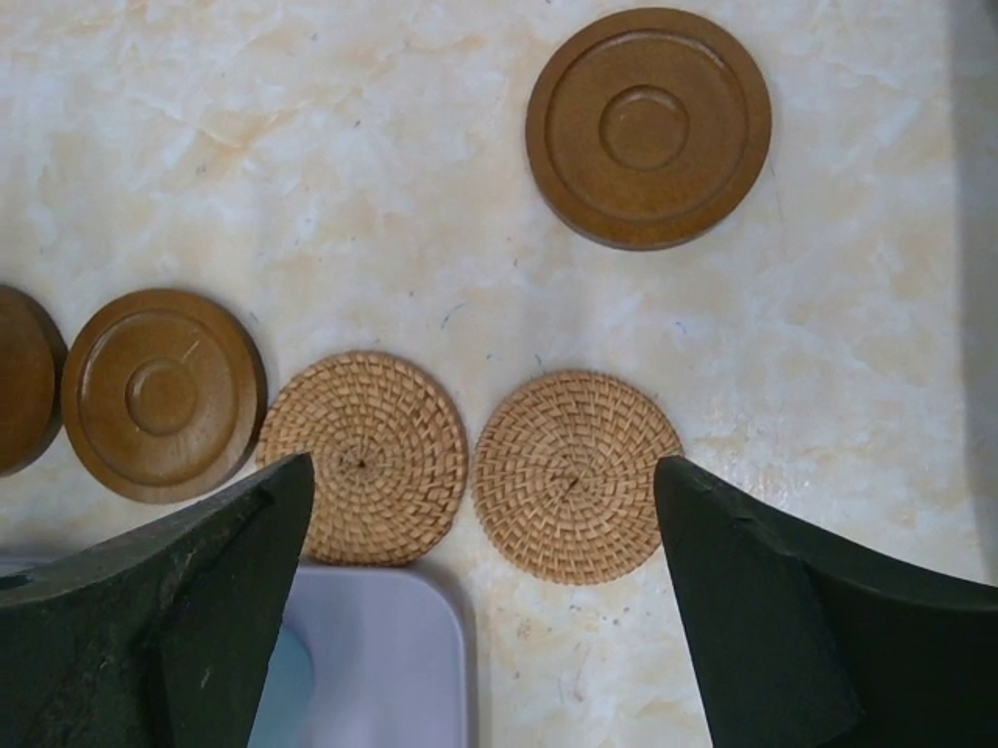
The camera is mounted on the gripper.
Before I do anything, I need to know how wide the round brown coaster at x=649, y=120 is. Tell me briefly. My estimate is 0.110 m.
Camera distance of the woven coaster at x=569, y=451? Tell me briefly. Depth: 0.284 m.
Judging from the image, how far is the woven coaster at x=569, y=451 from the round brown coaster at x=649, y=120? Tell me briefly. Best guess: 0.156 m.
